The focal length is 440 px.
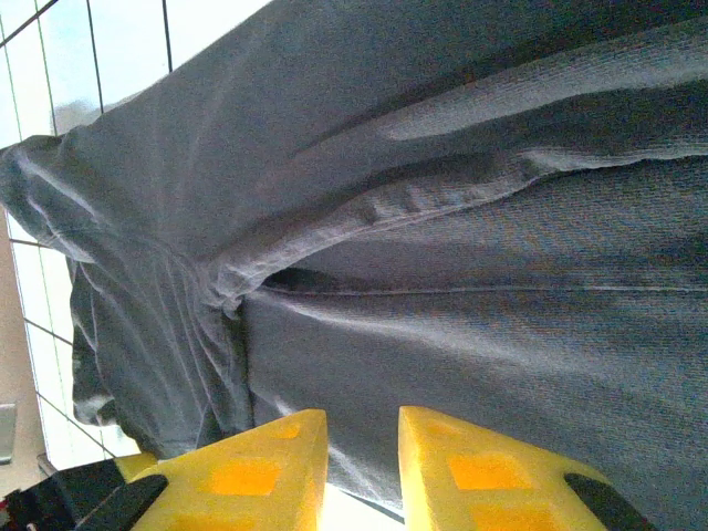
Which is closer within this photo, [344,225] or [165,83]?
[344,225]

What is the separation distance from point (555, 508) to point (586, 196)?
3.73 inches

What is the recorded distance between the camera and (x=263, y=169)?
211 mm

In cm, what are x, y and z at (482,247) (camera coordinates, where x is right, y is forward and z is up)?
(4.3, 14.7, 0.8)

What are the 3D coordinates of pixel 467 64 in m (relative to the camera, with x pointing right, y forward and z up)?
(0.036, 0.139, 0.066)

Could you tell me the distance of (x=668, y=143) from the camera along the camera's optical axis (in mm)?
104

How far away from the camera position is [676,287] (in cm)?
11.5

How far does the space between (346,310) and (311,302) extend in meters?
0.018

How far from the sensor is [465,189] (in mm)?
137

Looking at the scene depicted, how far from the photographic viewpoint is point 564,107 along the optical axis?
122 mm

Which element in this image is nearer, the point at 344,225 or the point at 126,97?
the point at 344,225

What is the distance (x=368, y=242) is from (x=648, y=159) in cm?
9.7

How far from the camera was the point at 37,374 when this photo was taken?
0.554 metres

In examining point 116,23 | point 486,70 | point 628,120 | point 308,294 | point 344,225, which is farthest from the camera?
point 116,23

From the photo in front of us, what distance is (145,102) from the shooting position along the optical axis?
26.3cm

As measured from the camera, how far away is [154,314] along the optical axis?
11.27 inches

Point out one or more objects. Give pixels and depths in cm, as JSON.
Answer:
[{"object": "t-shirt", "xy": [443, 221], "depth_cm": 15.2}]

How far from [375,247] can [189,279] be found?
0.394 ft
